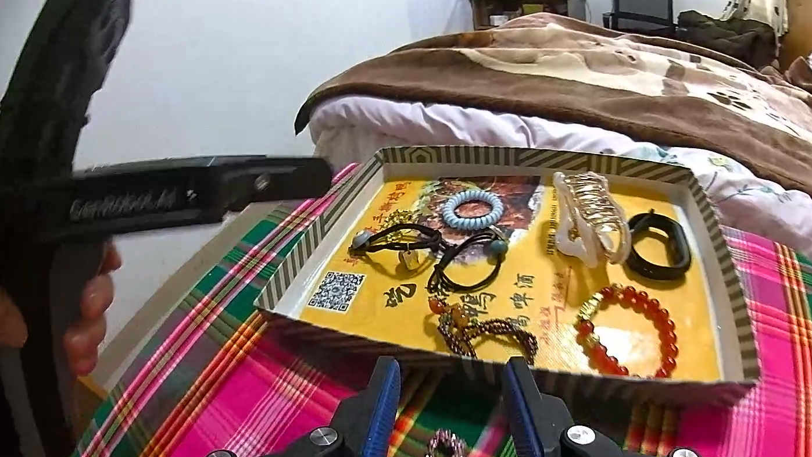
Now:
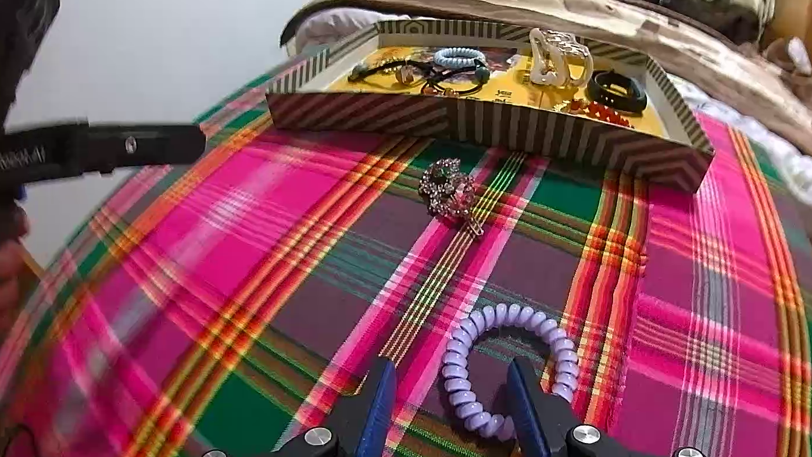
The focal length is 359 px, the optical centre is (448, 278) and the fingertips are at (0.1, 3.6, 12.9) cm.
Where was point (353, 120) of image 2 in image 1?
[353, 350]
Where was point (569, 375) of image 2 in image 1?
out of view
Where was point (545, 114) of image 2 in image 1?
[565, 375]
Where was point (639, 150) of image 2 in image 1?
[674, 393]
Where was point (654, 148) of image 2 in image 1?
[691, 390]
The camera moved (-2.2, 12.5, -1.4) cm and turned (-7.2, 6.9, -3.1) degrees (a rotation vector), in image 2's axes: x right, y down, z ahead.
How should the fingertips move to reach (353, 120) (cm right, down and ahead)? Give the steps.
In image 1: (353, 350)
Lens distortion: too large to triangulate
Depth by eye: about 22.8 cm
Right of the camera: about -6.7 cm
Down from the camera: about -11.1 cm
From the fingertips = (right, down, depth) - fingertips = (-6.7, -11.1, 22.8) - (0.1, 3.6, 12.9) = (-6.8, -14.7, 9.9) cm
Is that point where the fingertips would close? no
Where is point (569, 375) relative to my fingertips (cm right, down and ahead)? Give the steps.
In image 1: out of view, so can't triangulate
Depth by eye: about 12.3 cm
Right of the camera: about 4.4 cm
Down from the camera: about 3.6 cm
From the fingertips = (right, down, depth) - fingertips = (4.4, 3.6, 12.3) - (0.1, 3.6, 12.9) = (4.3, 0.0, -0.6) cm
Is that point where the fingertips would close? maybe
